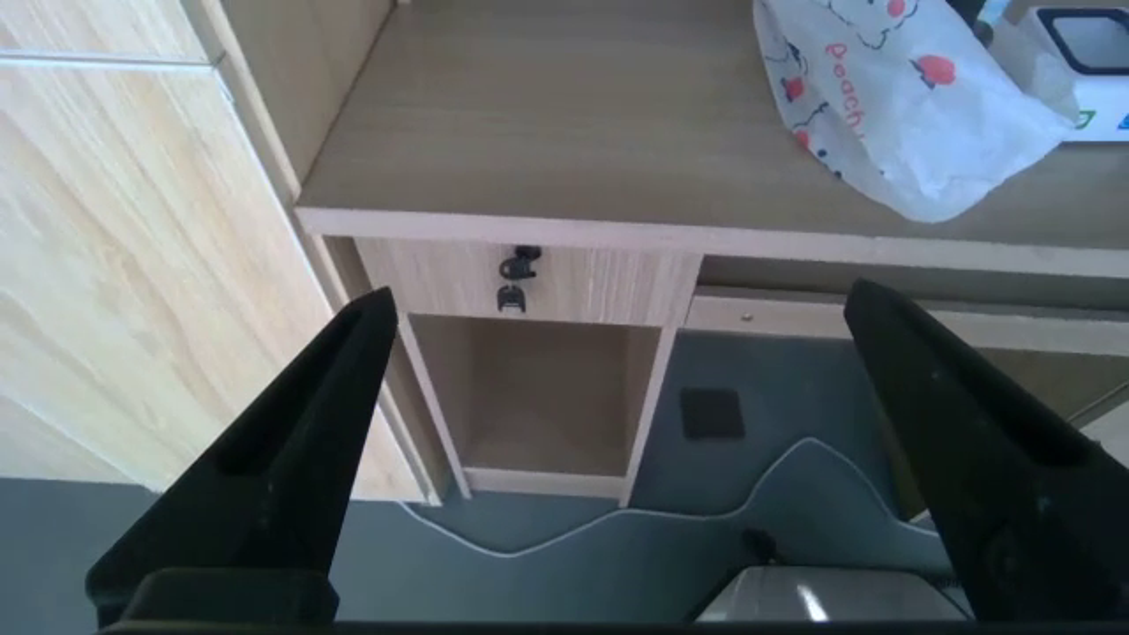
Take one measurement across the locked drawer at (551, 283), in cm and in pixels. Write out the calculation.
True span ≈ 29.6 cm
Edge pixels: (367, 273), (692, 291)
Span in pixels = √((692 − 367)² + (291 − 273)²) = 325 px
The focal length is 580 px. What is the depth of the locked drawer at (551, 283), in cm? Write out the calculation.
Depth = focal length × true span ÷ span in pixels = 580 × 29.6 ÷ 325 = 52.8 cm
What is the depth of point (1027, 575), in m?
0.08
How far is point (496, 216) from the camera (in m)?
0.45
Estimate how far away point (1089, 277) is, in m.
0.51
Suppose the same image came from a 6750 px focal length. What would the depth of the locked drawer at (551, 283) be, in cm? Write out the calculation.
Depth = focal length × true span ÷ span in pixels = 6750 × 29.6 ÷ 325 = 614.8 cm
